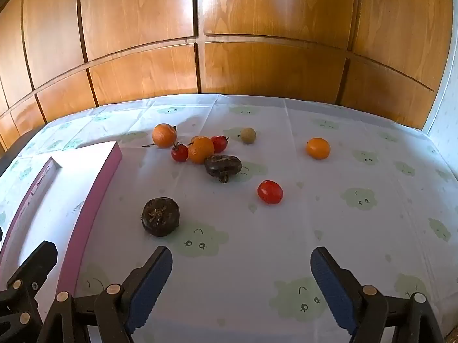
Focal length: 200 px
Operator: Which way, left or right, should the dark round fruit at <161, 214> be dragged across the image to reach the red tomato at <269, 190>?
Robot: right
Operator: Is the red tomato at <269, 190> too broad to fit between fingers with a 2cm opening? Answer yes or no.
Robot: Yes
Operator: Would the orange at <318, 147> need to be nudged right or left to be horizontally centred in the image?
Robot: left
